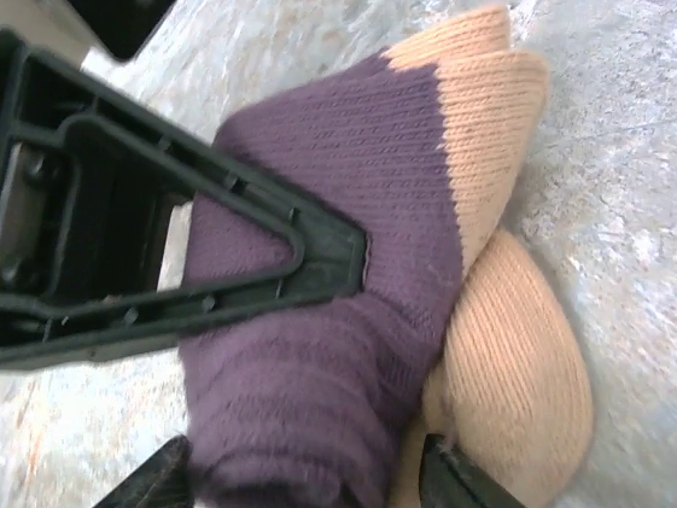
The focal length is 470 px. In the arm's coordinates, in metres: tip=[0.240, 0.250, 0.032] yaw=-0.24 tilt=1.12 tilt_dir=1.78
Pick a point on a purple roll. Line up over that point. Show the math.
Purple roll: at (317, 362)
Going straight down, the gripper lands at: (307, 462)
Error right in the image: about 0.015 m
Error up in the image: about 0.014 m
Image right, in the arm's axes = (cos(yaw), sin(yaw)) = (cos(-0.24), sin(-0.24)) = (0.971, -0.238)
Image up, in the arm's axes = (-sin(yaw), cos(yaw)) = (0.238, 0.971)
Move = error right * image right + error up * image up = 0.015 * (0.971, -0.238) + 0.014 * (0.238, 0.971) = (0.018, 0.010) m
Target = tip + move = (0.240, 0.250) + (0.018, 0.010) = (0.258, 0.260) m
Distance to move = sqrt(0.018^2 + 0.010^2) = 0.021 m
Lined up before the move (within 0.02 m)? 0.021 >= 0.02, so no
